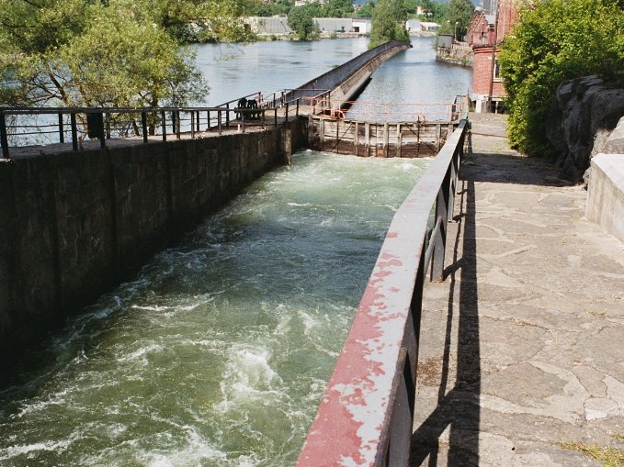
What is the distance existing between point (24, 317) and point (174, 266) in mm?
5082

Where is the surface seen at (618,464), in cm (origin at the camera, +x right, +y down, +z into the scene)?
(139, 105, 297)

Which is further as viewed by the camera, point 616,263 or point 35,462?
point 35,462

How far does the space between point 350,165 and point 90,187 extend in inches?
732

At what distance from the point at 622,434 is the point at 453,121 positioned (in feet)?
104

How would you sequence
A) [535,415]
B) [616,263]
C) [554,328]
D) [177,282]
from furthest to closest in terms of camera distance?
1. [177,282]
2. [616,263]
3. [554,328]
4. [535,415]

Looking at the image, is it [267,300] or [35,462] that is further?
[267,300]

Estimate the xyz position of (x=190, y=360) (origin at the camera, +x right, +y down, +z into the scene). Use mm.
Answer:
(-2096, 2191, 11305)

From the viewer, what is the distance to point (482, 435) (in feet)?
10.6

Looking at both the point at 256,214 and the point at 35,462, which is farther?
the point at 256,214

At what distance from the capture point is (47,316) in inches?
509

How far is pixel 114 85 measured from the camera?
1017 inches

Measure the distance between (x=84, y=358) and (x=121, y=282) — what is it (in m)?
4.36

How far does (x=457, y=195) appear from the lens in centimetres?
955

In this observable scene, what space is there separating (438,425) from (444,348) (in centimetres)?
96

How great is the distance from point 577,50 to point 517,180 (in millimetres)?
9160

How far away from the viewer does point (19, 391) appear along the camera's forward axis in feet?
35.0

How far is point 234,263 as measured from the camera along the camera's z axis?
1665cm

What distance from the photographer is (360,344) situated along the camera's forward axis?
154cm

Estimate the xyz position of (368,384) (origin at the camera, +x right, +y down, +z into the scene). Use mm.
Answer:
(119, 321, 1384)

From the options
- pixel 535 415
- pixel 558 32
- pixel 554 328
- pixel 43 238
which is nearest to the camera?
pixel 535 415

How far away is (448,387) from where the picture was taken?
369 cm

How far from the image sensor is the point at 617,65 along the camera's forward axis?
59.1ft
